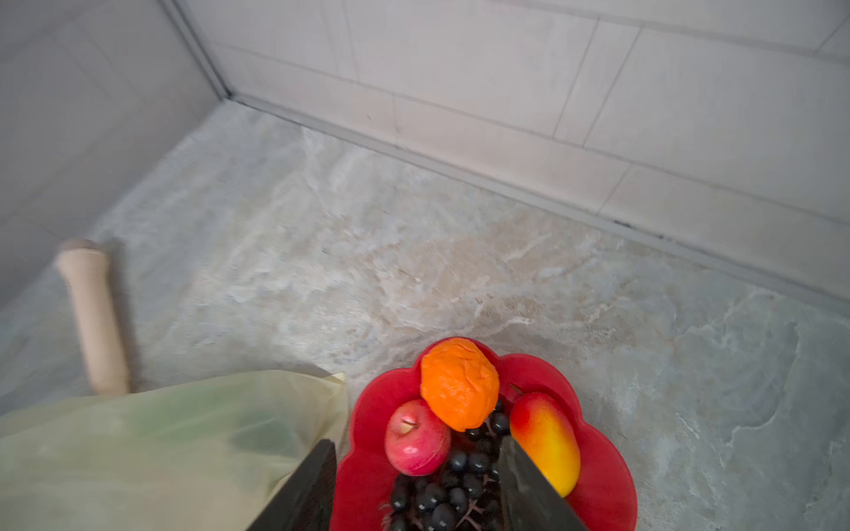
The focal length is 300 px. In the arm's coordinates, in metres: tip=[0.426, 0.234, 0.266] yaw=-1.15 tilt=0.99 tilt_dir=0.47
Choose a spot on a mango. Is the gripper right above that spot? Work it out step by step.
Mango: at (541, 430)
Spot straight below the gripper: (431, 457)
Gap right in the image: about 0.095 m
Gap up in the image: about 0.020 m
Image right, in the arm's axes = (cos(yaw), sin(yaw)) = (cos(-1.15), sin(-1.15)) = (0.408, -0.913)
Image up, in the arm's axes = (-sin(yaw), cos(yaw)) = (0.913, 0.408)
Move = gap right * image right + gap up * image up = 0.095 * (0.408, -0.913) + 0.020 * (0.913, 0.408) = (0.057, -0.079) m
Target = tip + move = (0.426, 0.234) + (0.057, -0.079) = (0.483, 0.155) m
Length of the move = sqrt(0.057^2 + (-0.079)^2) = 0.097 m
Lined up (within 0.02 m)? 0.097 >= 0.02, so no
